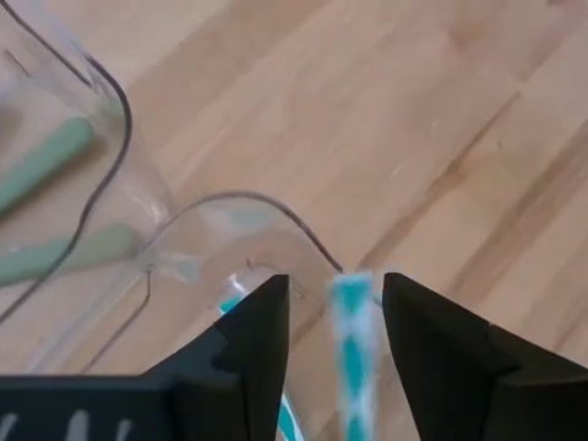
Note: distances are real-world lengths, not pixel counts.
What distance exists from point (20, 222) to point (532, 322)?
12.32 inches

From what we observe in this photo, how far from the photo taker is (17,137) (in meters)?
0.249

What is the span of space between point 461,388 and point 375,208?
0.613 ft

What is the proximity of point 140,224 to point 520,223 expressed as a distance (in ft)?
0.773

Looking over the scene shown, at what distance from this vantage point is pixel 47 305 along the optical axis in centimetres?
22.7

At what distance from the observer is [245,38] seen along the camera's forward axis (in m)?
0.270

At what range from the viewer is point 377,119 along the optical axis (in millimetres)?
261

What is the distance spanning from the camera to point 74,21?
269 mm

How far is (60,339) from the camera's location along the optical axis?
0.223m

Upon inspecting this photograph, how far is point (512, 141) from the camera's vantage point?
0.855 feet

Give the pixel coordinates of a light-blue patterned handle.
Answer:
(352,338)

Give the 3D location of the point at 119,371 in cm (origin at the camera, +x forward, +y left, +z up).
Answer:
(22.1, 9.8, -8.5)

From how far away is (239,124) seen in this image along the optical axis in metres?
0.256

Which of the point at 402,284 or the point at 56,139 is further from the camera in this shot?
the point at 56,139

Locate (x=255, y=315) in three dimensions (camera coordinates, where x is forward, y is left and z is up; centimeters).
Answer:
(7.6, 0.7, -1.8)

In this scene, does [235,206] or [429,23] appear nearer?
[235,206]

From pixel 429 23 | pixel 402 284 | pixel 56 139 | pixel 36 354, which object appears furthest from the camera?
pixel 429 23

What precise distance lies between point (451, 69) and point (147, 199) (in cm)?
21.9
